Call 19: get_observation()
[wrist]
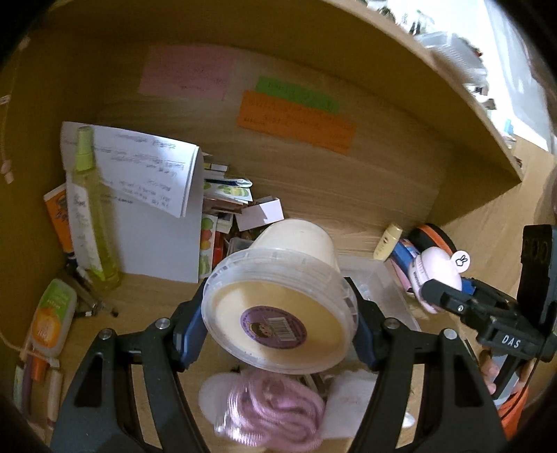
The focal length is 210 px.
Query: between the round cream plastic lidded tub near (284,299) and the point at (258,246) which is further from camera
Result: The point at (258,246).
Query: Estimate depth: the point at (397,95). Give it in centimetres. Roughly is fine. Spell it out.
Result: Twenty-six centimetres.
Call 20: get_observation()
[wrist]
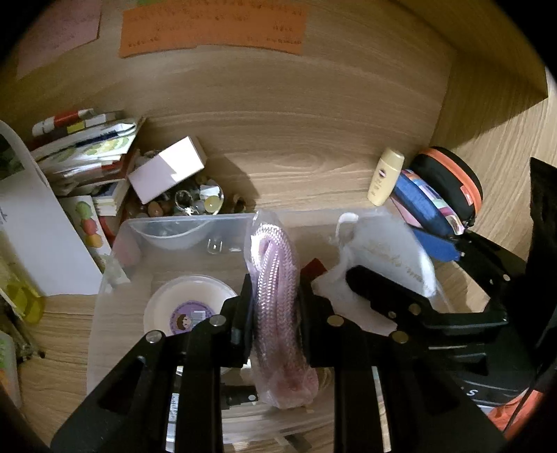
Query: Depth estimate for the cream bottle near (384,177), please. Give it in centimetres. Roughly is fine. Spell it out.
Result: Thirty-two centimetres.
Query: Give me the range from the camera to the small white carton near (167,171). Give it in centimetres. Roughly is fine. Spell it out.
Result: Seventeen centimetres.
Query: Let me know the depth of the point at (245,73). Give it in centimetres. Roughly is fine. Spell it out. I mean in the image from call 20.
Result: Nineteen centimetres.
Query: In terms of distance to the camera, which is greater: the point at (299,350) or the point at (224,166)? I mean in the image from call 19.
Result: The point at (224,166).
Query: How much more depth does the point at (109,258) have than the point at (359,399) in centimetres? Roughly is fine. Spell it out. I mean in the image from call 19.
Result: Seven centimetres.
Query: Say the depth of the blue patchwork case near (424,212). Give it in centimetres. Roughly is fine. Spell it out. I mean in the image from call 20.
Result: Twenty-seven centimetres.
